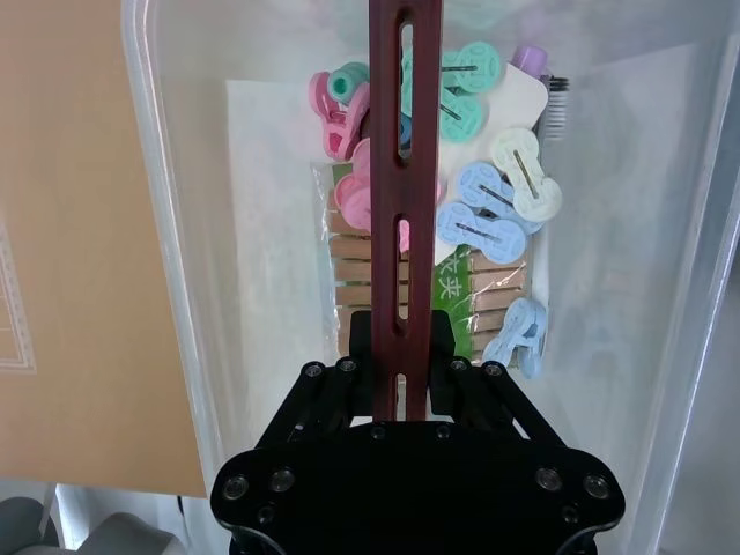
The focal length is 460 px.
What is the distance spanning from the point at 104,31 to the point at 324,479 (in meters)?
0.384

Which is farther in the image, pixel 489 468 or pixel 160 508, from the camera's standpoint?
pixel 160 508

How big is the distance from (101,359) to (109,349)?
0.014 meters

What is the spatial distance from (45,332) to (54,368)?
0.123 ft

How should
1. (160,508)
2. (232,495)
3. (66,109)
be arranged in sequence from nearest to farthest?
(232,495) < (66,109) < (160,508)

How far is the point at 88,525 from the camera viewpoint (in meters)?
0.624

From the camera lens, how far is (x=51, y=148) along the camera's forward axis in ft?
1.229

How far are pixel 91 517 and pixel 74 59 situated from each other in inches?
23.59

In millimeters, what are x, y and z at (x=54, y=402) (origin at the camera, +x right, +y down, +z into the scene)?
(-311, 124, 448)

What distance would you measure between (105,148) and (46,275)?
0.135 meters

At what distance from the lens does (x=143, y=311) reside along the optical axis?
40.9 centimetres

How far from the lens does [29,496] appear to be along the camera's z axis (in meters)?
0.576

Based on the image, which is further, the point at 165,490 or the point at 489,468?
the point at 165,490

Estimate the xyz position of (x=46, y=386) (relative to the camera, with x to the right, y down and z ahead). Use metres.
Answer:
(-0.316, 0.107, 0.443)

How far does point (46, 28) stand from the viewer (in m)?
0.347

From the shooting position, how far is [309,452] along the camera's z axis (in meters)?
0.117

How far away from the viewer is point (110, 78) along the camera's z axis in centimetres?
35.4

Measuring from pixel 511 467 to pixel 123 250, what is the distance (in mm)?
384

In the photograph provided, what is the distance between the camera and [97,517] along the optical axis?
63.1 cm

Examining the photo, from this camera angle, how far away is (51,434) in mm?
460

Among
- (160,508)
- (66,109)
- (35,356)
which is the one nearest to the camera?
(66,109)

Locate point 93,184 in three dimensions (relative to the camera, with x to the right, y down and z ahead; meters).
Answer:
(-0.232, -0.079, 0.380)
